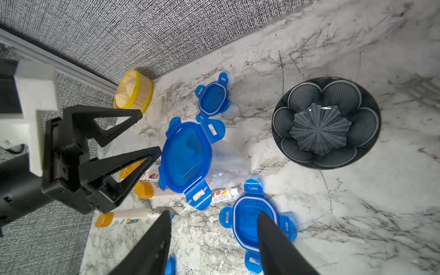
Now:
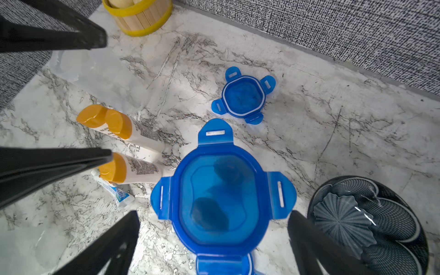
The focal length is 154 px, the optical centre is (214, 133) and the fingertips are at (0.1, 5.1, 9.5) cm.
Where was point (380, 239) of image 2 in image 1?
[351, 118]
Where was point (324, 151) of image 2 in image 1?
[284, 90]
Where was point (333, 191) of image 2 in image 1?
[296, 111]
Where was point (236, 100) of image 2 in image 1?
[210, 104]
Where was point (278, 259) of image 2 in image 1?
[293, 193]
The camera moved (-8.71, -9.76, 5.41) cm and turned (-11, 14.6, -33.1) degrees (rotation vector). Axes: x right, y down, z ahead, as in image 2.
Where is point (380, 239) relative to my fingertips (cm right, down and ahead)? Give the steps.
In image 1: (351, 118)
Lens distortion: small, but non-square pixels can throw off triangulation
Depth ≈ 19.3 cm
Right of the camera ≈ 20.8 cm
Down from the camera ≈ 12.4 cm
Offset = (right, down, depth) - fingertips = (20.8, 12.4, 19.3) - (0.1, 5.1, 9.5) = (20.7, 7.3, 9.8) cm
Is that point where the fingertips would close? no
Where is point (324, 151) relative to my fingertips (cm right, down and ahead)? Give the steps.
In image 1: (284, 90)
Lens distortion: small
With the camera's turn undone = (284, 90) rotated by (11, -14.6, 33.1) degrees = (264, 97)
Disparity in x = 264 - 324 = -60 px
Pixels from centre = 264 - 214 = 50 px
Depth = (focal length × move right - pixels from centre × move ahead) / disparity = (154 × (-8.71) - 50 × 5.41) / (-60) = (-1341.34 - 270.5) / (-60) = -1611.84 / (-60) = 26.9 cm
Right of the camera = (x - centre x) × depth / focal length = (324 - 214) × 26.9 / 154 = 19.2 cm
Down from the camera = (y - centre y) × depth / focal length = (151 - 133) × 26.9 / 154 = 3.1 cm
Offset = (right, down, depth) - fingertips = (19.2, 3.1, 26.9) - (0.1, 5.1, 9.5) = (19.1, -2.0, 17.4) cm
Is that point where the fingertips would close? no
